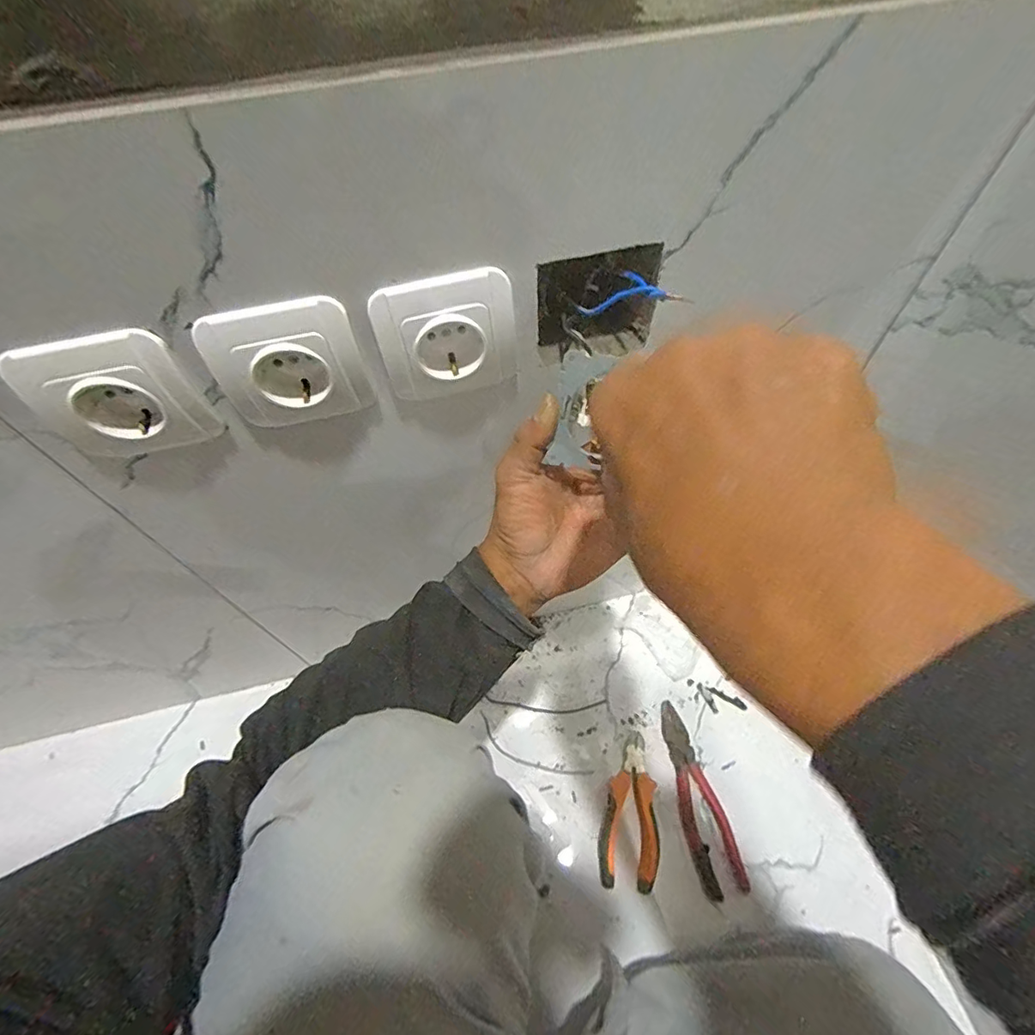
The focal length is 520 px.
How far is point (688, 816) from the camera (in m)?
0.572
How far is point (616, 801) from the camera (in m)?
0.564
